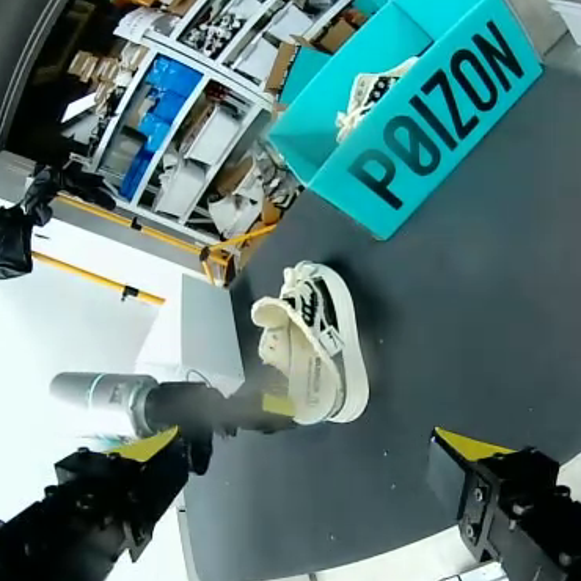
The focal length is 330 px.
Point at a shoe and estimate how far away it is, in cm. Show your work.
Position in the image: (327, 339)
Opposite edges: (259, 355), (356, 335)
Size in the image = √((356 - 259)² + (355 - 335)²) = 99 px
True size ≈ 13.4 cm
Distance from the camera = focal length · true size / size in the image = 330 · 13.4 / 99 = 44.7 cm
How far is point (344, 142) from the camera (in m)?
0.34
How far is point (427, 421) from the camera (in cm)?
34.0
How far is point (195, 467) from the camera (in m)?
0.36
